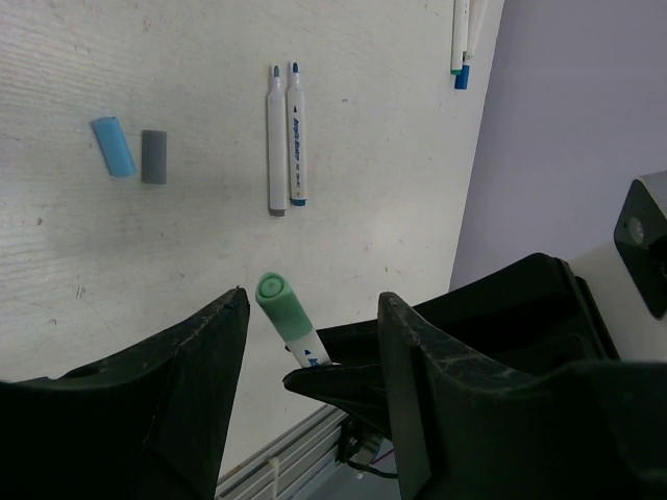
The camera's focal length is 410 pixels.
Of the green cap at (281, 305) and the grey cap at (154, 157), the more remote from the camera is the grey cap.
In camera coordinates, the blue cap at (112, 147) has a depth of 214 mm.
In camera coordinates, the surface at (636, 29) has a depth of 599 mm.
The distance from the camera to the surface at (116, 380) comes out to 68 mm.
